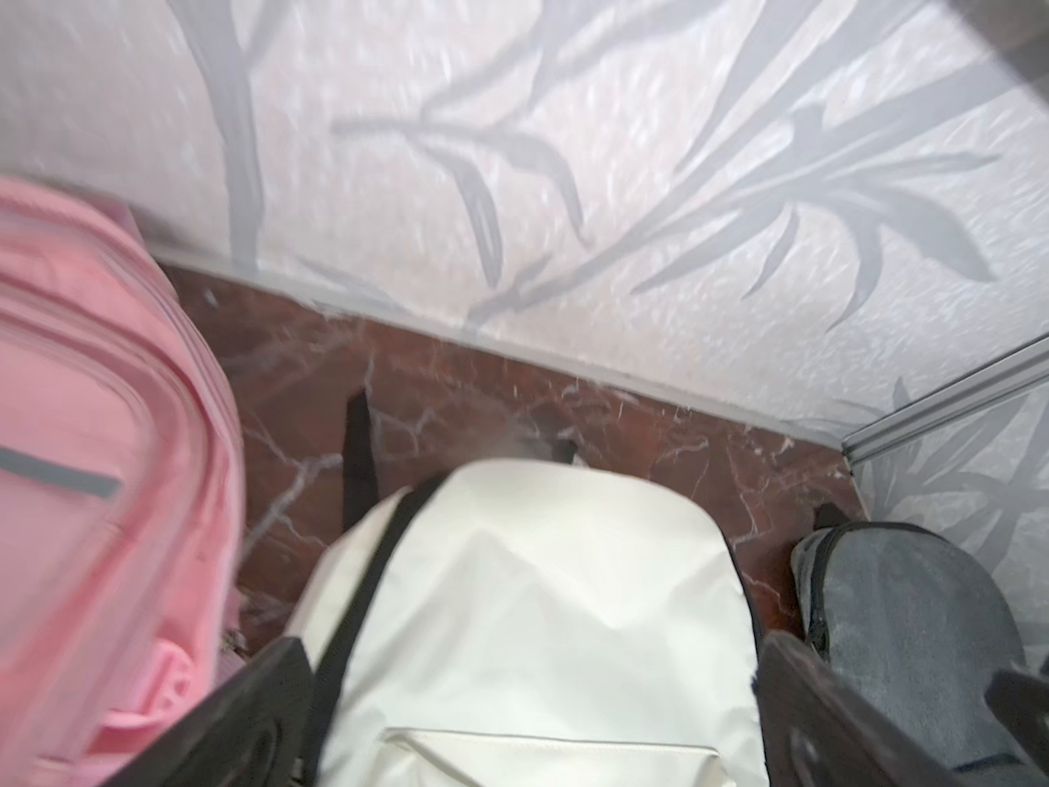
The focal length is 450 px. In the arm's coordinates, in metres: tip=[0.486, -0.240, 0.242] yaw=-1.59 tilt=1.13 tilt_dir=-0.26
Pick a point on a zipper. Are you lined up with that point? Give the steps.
Zipper: at (815, 604)
Spot straight below the gripper: (374, 703)
Offset right in the picture ≈ 0.389 m
Offset up in the picture ≈ 0.079 m
Picture right, in the arm's axes = (cos(yaw), sin(yaw)) = (cos(-1.59), sin(-1.59)) = (-0.019, -1.000)
Picture up, in the arm's axes = (-sin(yaw), cos(yaw)) = (1.000, -0.019)
Move = offset right × picture right + offset up × picture up = 0.389 × (-0.019, -1.000) + 0.079 × (1.000, -0.019) = (0.072, -0.391) m
Goal = tip + move = (0.486, -0.240) + (0.072, -0.391) = (0.558, -0.631) m
Distance to move = √(0.072² + (-0.391)²) = 0.398 m
Lined up (within 0.02 m)? 0.398 ≥ 0.02, so no
